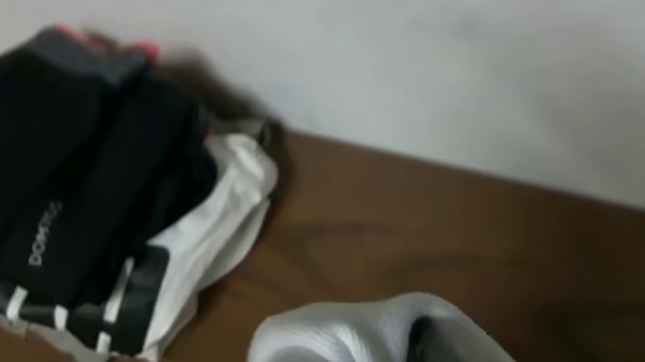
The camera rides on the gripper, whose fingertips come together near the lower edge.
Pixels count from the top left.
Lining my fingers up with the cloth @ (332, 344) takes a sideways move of 0.2 in to the left.
